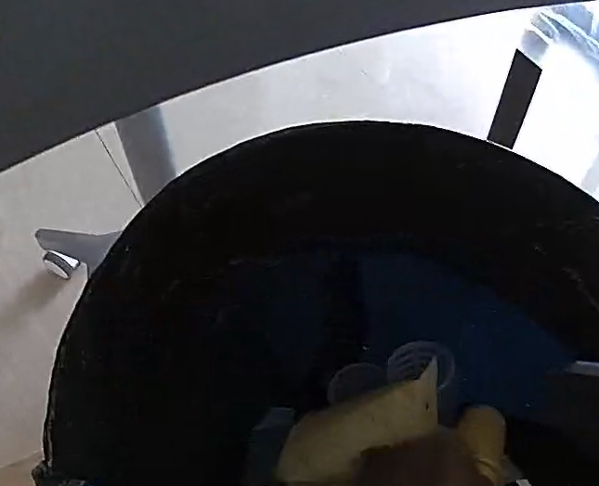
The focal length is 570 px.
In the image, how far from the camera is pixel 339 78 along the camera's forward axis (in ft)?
3.92

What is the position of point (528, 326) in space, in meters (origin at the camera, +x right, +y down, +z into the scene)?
(0.096, 0.032, 0.223)

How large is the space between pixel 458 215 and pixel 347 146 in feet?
0.17

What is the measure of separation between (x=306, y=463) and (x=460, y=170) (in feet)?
0.44

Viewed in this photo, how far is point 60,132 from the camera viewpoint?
74 mm

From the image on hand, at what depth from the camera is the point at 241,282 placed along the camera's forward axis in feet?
0.77

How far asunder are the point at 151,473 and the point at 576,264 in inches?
7.13

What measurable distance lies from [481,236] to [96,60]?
185 millimetres

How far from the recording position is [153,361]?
20.6cm

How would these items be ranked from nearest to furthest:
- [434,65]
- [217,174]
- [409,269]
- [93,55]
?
[93,55] → [217,174] → [409,269] → [434,65]

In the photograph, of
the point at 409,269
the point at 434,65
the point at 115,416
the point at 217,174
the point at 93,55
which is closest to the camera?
the point at 93,55

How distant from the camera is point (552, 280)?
213 millimetres

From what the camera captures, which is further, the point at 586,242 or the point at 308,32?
the point at 586,242

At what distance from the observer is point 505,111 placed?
784 millimetres

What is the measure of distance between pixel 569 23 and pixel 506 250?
0.35 m

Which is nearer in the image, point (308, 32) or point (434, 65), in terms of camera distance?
point (308, 32)

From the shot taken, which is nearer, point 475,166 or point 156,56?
point 156,56

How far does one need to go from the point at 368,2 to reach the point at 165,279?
0.15 m

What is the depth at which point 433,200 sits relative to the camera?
224 millimetres

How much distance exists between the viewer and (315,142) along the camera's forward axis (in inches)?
8.27

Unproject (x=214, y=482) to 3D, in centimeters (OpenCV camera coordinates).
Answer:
(-3.6, 10.0, 22.4)

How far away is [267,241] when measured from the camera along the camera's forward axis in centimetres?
23.1

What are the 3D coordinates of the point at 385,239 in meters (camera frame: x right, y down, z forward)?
(0.036, -0.002, 0.237)
